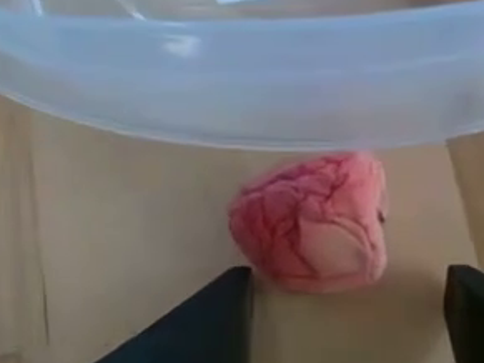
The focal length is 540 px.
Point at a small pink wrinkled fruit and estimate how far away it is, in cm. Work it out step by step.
Location: (306, 212)
Endpoints: (230, 223), (381, 223)
Size in pixels = 381 − 230 = 151 px
Actual size ≈ 3.0 cm
Depth = focal length × actual size ÷ size in pixels = 540 × 3.0 ÷ 151 = 10.7 cm
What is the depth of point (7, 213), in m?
0.117
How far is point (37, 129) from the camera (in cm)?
12.1
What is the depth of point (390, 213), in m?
0.117
